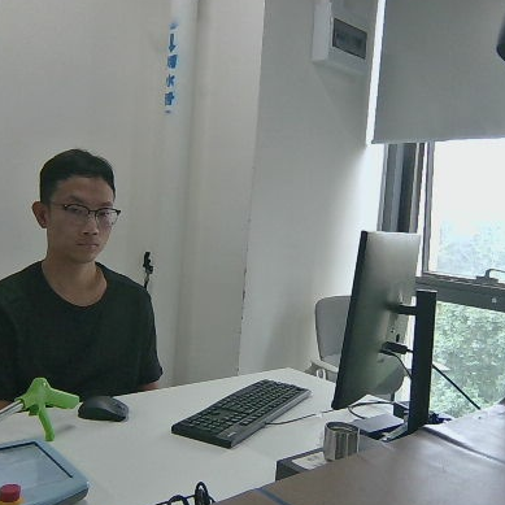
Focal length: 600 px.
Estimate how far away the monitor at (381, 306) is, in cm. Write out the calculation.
Actual size ≈ 32.3 cm
Endpoints: (367, 394), (394, 232)
Apparent size = √((394 − 367)² + (394 − 232)²) = 164 px
Depth = focal length × actual size ÷ apparent size = 600 × 32.3 ÷ 164 = 118.2 cm
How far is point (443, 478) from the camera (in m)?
0.887
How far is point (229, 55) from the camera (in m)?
2.550
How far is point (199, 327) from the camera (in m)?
2.682
